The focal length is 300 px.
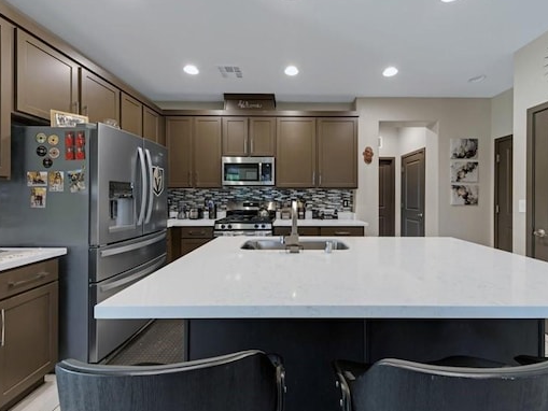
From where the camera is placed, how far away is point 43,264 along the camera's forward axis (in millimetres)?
2058

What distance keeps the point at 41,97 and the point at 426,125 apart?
14.8 feet

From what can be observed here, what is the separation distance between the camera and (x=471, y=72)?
3319mm

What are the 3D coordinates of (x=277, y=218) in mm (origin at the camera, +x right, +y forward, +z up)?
(66, 4527, -198)

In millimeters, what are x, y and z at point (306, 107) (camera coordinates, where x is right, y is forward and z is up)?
(510, 4600, 1507)

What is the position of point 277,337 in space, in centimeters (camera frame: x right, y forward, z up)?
(2, 134, -57)

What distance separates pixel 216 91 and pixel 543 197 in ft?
12.8

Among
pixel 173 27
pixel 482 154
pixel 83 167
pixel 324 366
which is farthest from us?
pixel 482 154

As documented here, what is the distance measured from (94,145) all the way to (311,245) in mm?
1714

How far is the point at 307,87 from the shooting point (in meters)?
3.94

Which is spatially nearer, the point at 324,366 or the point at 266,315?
the point at 266,315

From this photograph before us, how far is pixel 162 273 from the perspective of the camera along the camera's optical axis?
128cm

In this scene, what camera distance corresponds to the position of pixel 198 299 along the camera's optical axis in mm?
941

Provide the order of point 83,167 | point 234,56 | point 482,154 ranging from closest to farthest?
point 83,167 < point 234,56 < point 482,154

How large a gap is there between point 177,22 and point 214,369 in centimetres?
274

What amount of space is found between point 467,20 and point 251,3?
5.76 ft

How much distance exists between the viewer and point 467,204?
4138 mm

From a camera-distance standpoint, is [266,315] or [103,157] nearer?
[266,315]

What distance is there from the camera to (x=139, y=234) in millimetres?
2763

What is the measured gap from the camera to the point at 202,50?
119 inches

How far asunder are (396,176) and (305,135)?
285cm

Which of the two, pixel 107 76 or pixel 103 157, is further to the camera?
pixel 107 76

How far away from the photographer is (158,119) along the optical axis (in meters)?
4.23
